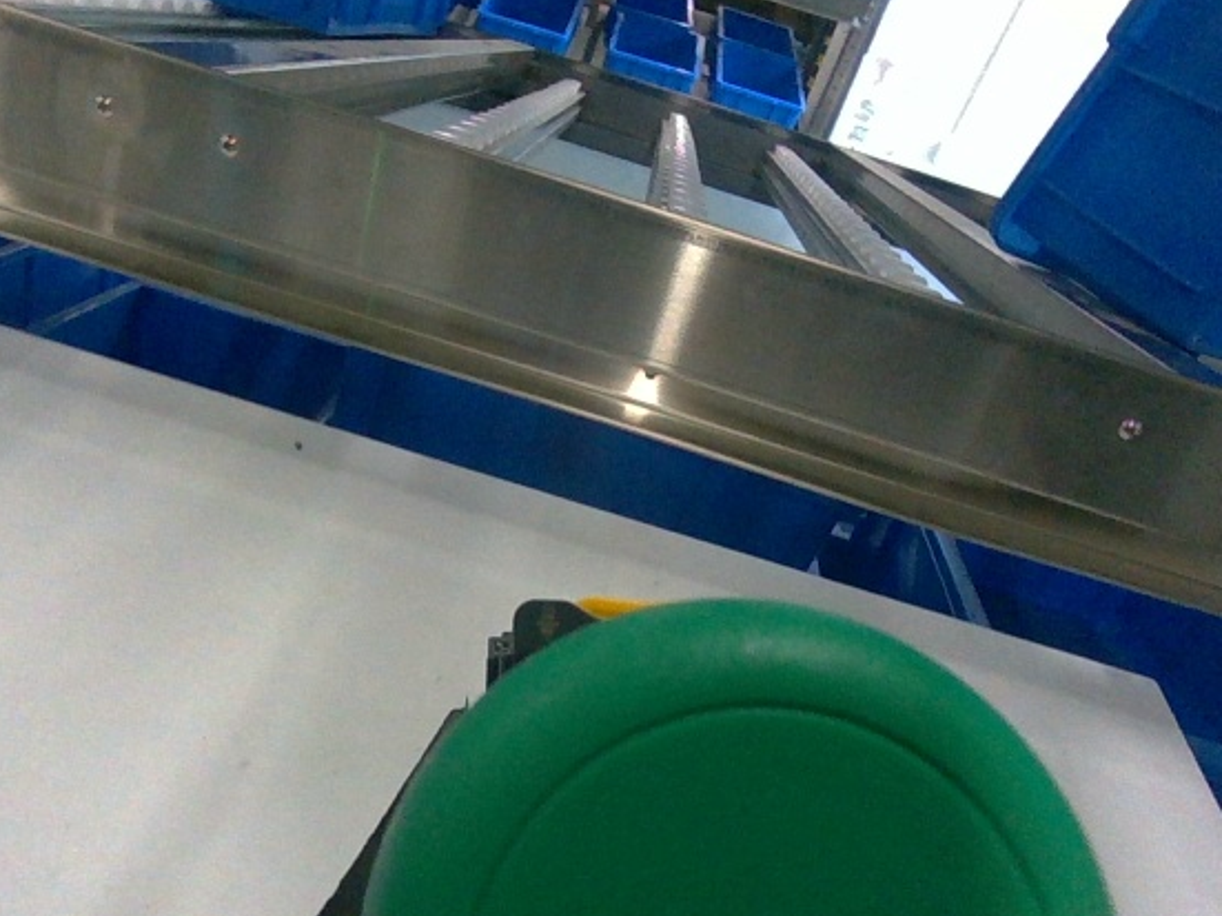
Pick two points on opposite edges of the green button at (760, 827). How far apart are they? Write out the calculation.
True span ≈ 5.2 cm
Endpoints: (389, 827), (1081, 827)
Span in pixels = 1081 − 389 = 692 px
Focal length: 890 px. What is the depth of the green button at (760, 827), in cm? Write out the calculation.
Depth = focal length × true span / span in pixels = 890 × 5.2 / 692 = 6.7 cm
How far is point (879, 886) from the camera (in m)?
0.061
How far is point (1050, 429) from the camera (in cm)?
40.3
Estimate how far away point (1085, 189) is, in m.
0.522
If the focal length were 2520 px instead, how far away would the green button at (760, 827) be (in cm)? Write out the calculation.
Depth = focal length × true span / span in pixels = 2520 × 5.2 / 692 = 18.9 cm
